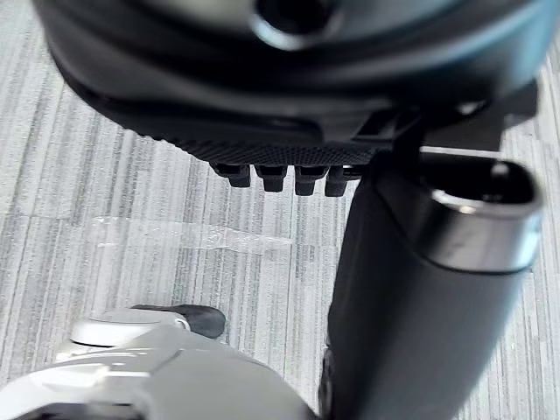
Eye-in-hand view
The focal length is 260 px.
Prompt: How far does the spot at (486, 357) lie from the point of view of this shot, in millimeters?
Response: 47 millimeters

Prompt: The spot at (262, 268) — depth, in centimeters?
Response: 60.4 centimeters

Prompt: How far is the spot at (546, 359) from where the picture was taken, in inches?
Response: 32.0 inches

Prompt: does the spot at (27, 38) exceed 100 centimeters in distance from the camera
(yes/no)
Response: No

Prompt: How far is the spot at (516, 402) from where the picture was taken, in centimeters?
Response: 74.8 centimeters

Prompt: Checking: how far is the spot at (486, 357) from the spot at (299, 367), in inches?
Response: 24.4 inches

